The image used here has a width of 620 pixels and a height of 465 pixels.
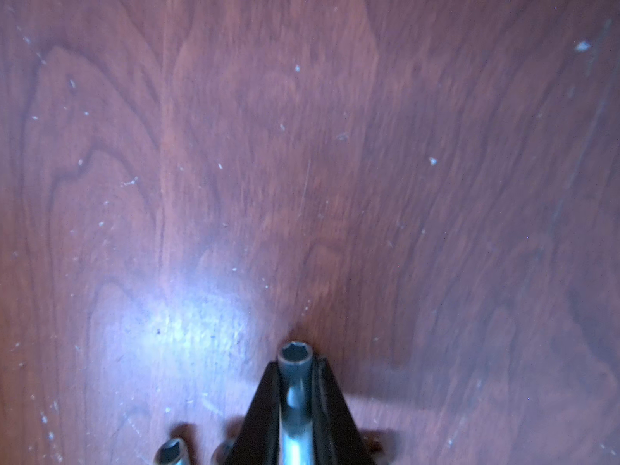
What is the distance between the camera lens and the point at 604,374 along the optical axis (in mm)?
91

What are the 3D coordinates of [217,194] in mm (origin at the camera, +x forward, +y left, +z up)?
(85, 31, 12)

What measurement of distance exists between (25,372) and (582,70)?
21.6 cm

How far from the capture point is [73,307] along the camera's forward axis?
96 mm

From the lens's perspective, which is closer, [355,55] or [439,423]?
[355,55]

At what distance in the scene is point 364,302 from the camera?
0.295ft

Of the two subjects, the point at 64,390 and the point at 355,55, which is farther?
the point at 64,390

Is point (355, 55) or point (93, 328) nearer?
point (355, 55)

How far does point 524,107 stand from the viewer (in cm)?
7.6

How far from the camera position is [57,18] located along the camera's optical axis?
0.253ft

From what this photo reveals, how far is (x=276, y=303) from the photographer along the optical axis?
0.300 ft

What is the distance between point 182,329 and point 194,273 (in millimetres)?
21

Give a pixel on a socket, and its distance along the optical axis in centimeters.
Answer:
(294, 387), 8.5 centimeters

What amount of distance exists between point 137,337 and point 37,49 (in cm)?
9.6

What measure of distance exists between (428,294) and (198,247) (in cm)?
7.9

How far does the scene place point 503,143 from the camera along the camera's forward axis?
7.8 cm

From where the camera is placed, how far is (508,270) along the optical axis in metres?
0.09

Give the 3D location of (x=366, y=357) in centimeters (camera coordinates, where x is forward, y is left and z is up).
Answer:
(9.4, -2.0, -4.1)
